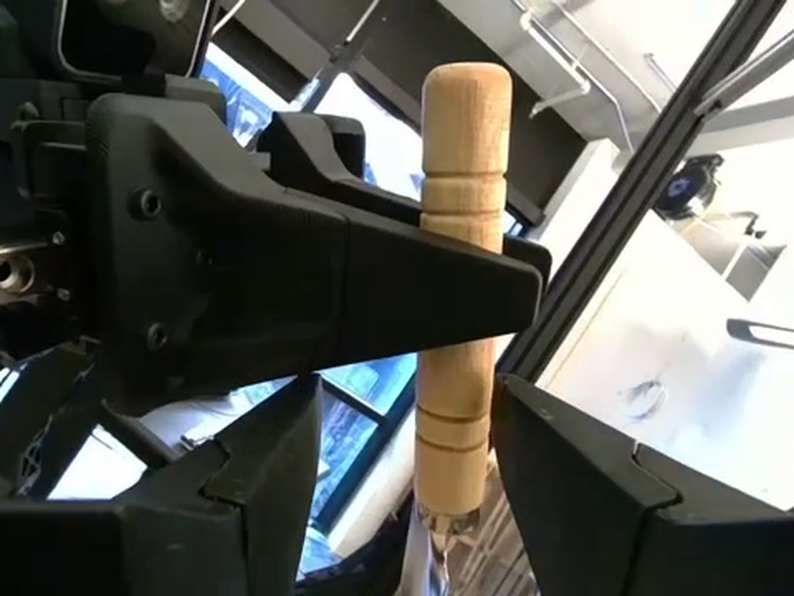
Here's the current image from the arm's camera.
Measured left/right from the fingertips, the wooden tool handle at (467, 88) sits 10 millimetres right.
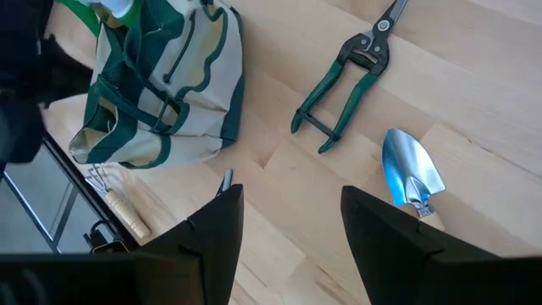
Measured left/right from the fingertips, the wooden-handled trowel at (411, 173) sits 116 millimetres right.
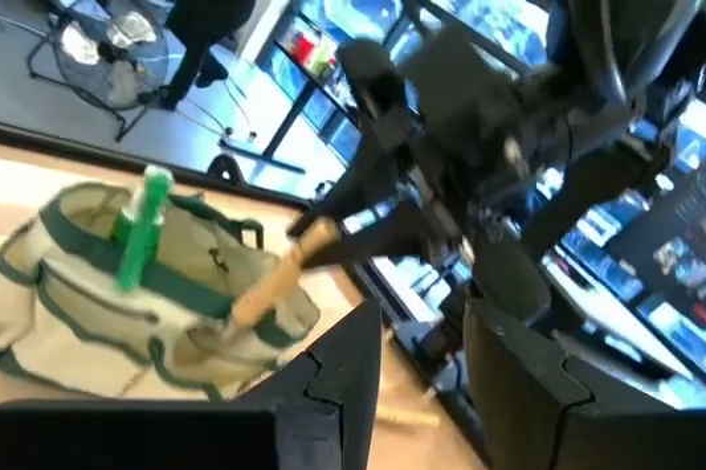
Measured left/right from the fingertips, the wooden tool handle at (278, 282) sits 70 millimetres left.
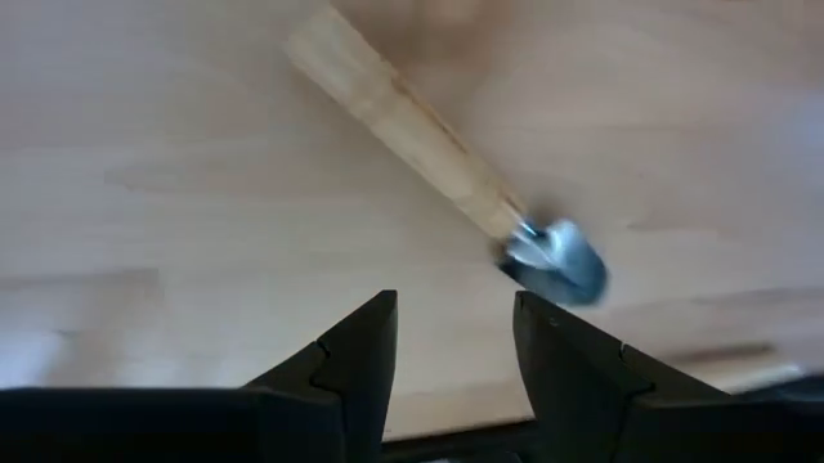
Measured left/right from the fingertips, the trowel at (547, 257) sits 43 millimetres right.
